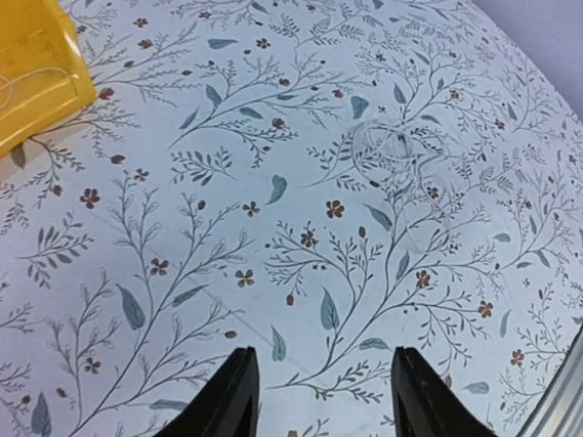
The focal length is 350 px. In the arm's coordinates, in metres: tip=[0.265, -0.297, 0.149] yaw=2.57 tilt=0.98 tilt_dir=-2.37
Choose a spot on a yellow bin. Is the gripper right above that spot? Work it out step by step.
Yellow bin: pixel (39, 94)
Spot straight below the gripper: (258, 360)
Error right in the picture ≈ -0.200 m
Error up in the picture ≈ 0.161 m
Picture right, in the arm's axes = (cos(yaw), sin(yaw)) = (cos(2.57), sin(2.57)) = (-0.841, 0.541)
Picture up, in the arm's axes = (-sin(yaw), cos(yaw)) = (-0.541, -0.841)
Move = error right × picture right + error up × picture up = -0.200 × (-0.841, 0.541) + 0.161 × (-0.541, -0.841) = (0.081, -0.244) m
Target = tip + move = (0.265, -0.297) + (0.081, -0.244) = (0.346, -0.541) m
Distance to move = √(0.081² + (-0.244)²) = 0.257 m
Lined up (within 0.02 m)? 0.257 ≥ 0.02, so no
